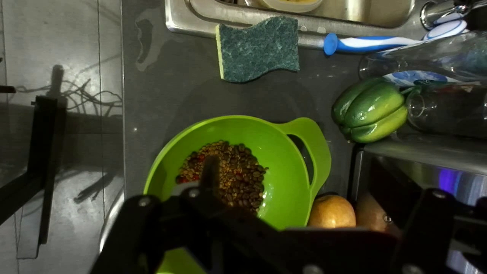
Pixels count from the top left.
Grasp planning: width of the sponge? 2.4 inches
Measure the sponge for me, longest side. 4.2 inches
